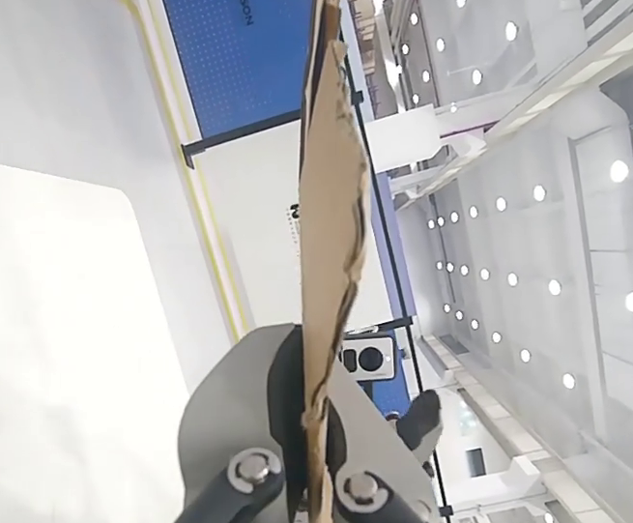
**Question:** Measure the straight-line distance from the point at [479, 392] to the point at [442, 44]. (Unit: meters) No need to be exact.
**Answer:** 4.9

**Question:** what is distance of the point at [106, 462] to the camera
(Unit: meters) No need to be exact.
**Answer:** 0.4

**Question:** Could you check if the point at [89, 54] is closer to the camera than 1.1 metres?
**Answer:** No

